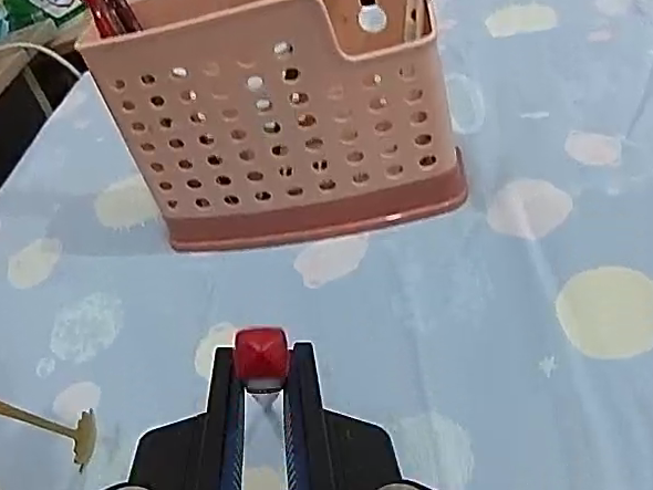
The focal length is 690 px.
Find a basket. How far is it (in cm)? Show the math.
Position in the image: (277, 113)
Opposite edges: (123, 138), (441, 67)
Apparent size = √((441 − 123)² + (138 − 67)²) = 326 px
True size ≈ 18.0 cm
Depth = focal length × true size / apparent size = 690 × 18.0 / 326 = 38.1 cm
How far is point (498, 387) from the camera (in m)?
0.279
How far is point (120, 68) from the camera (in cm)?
35.4
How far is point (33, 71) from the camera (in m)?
0.871
